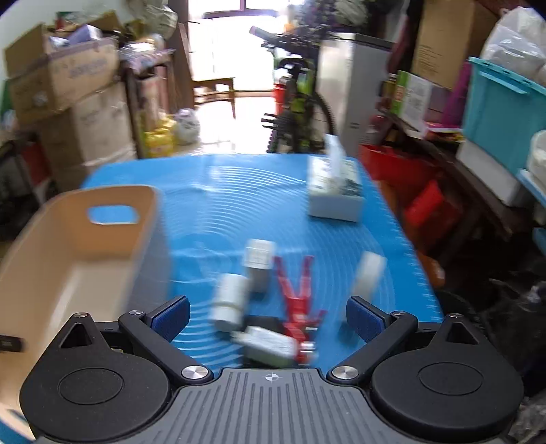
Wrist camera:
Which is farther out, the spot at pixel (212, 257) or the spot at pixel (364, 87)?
The spot at pixel (364, 87)
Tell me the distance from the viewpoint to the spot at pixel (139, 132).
1.159 metres
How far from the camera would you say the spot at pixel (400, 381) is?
0.050 metres
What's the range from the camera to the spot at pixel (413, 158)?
0.939 metres
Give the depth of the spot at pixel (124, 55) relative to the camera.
0.820 metres
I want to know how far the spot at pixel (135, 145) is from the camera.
1.183 metres
